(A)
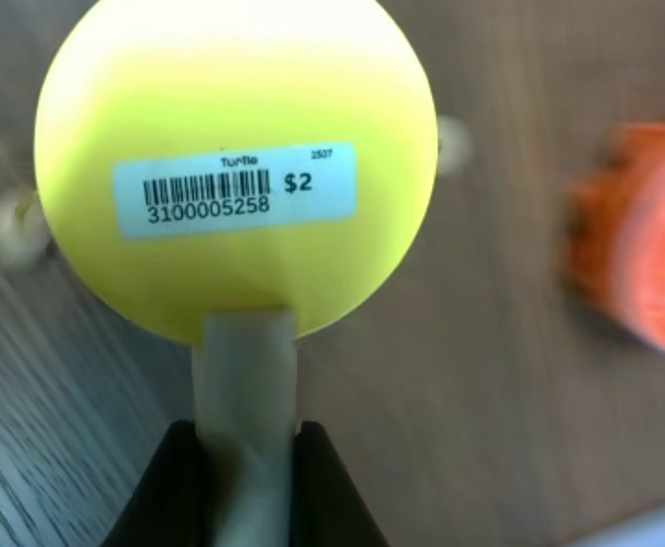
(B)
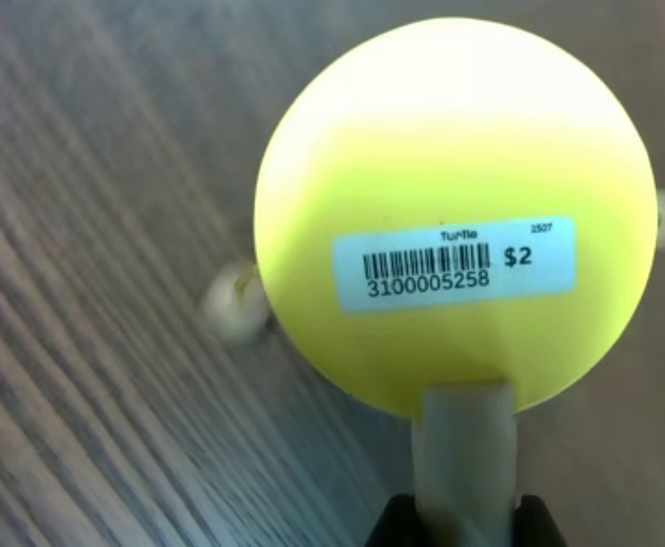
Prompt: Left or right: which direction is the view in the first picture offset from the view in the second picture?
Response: right

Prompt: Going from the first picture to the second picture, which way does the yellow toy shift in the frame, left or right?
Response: right

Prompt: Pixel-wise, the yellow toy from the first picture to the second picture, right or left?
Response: right

